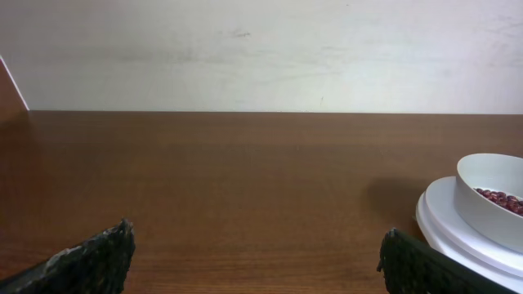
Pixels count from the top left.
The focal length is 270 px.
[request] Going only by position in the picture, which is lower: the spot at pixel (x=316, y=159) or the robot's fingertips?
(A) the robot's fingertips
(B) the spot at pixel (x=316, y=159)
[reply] A
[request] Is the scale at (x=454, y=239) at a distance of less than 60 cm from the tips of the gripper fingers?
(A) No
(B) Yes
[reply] B
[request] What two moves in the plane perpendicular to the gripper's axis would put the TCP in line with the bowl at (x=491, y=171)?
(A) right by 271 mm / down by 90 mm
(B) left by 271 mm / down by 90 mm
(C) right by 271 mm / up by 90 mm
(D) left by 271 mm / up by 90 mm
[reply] A
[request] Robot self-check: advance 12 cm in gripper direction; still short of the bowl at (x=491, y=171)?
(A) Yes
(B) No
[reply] A
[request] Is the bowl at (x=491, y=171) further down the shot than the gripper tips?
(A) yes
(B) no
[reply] B
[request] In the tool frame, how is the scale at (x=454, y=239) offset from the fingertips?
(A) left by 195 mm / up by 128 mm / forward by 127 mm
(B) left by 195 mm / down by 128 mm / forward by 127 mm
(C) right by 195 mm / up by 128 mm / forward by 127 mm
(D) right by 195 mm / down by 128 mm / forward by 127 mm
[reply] D
